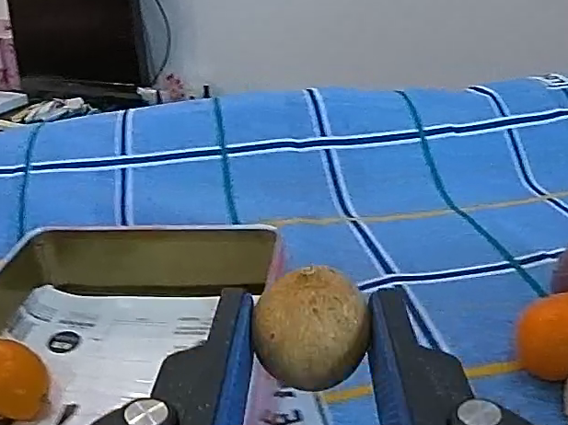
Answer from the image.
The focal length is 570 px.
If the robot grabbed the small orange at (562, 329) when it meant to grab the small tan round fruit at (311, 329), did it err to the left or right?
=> right
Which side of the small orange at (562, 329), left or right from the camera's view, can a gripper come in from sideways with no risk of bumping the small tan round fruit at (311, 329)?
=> right
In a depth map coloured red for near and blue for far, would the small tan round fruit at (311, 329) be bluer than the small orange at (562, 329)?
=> no
